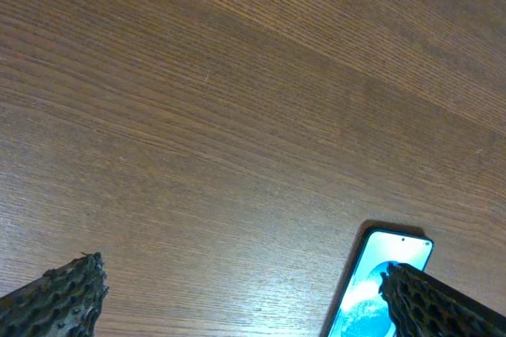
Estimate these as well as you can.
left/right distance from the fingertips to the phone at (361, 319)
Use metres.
right 0.111 m
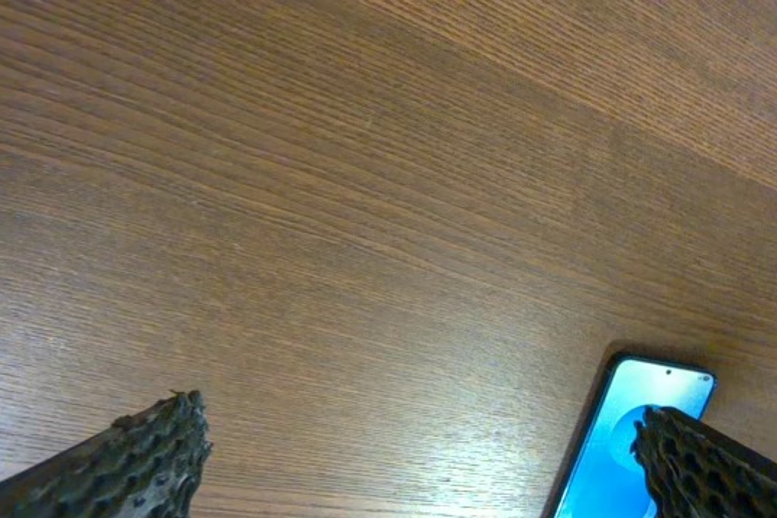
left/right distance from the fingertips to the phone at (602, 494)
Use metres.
right 0.111 m
